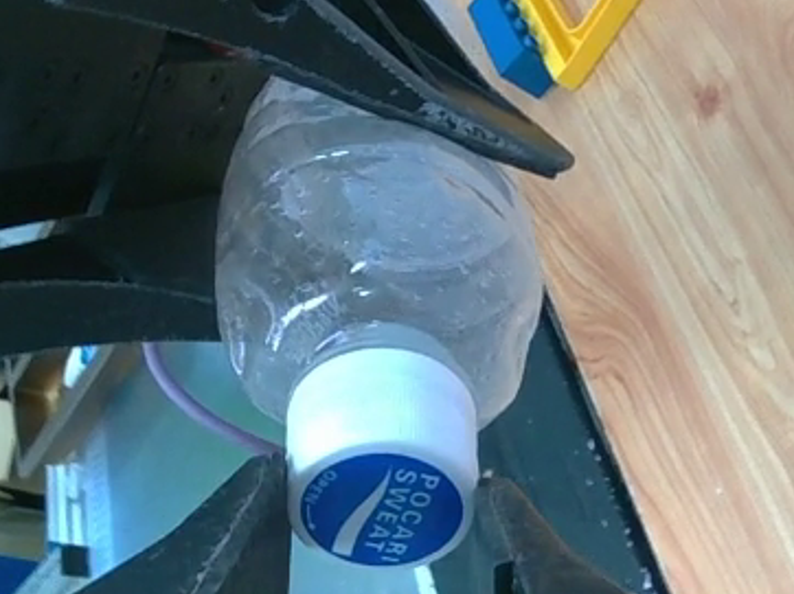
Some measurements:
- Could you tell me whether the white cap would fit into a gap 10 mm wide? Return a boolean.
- False
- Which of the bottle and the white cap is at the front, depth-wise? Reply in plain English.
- the white cap
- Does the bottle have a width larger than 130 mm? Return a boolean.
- False
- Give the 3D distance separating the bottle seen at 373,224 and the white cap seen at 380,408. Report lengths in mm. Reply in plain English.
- Around 47 mm.
